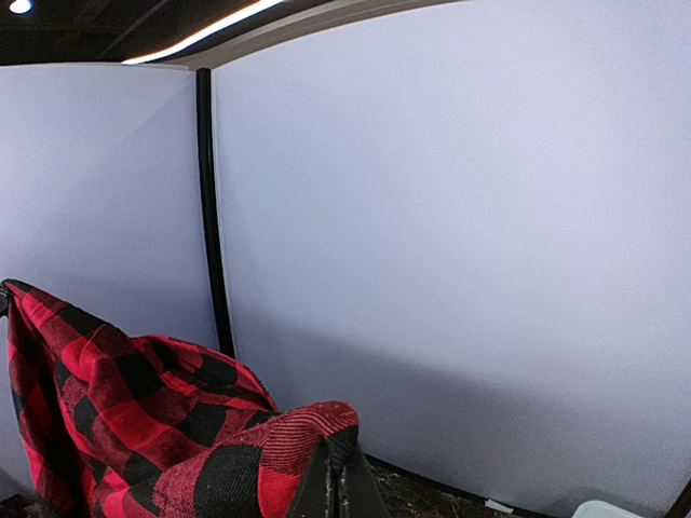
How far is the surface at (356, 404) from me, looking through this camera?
I'd say 80.0 cm.
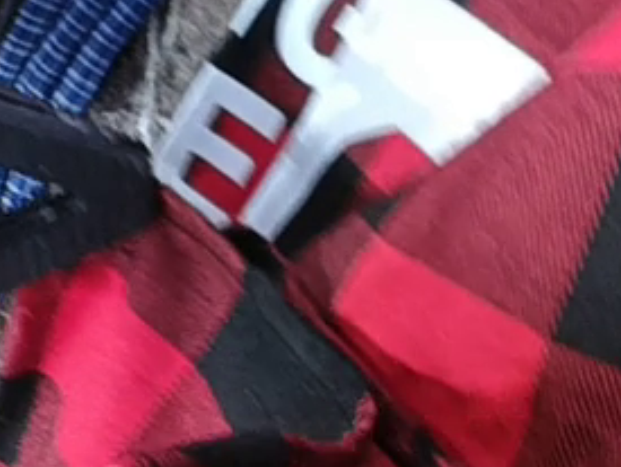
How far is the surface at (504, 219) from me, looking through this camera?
I'd say 11.5 cm.
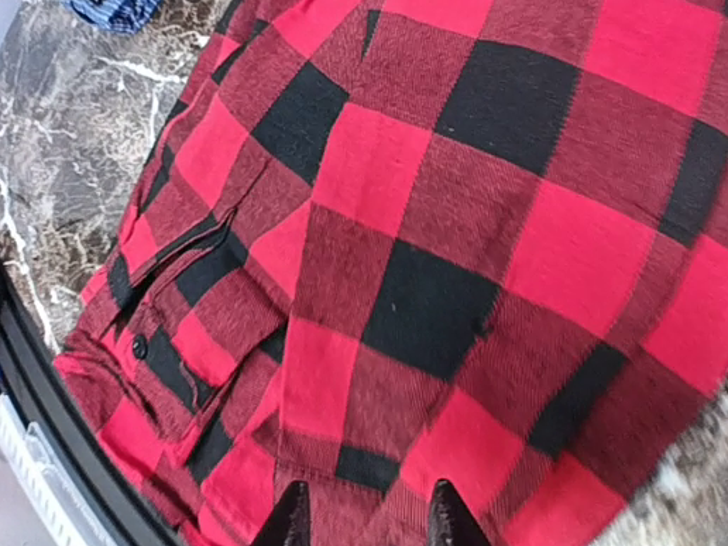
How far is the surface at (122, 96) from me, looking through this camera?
I'd say 25.7 cm.
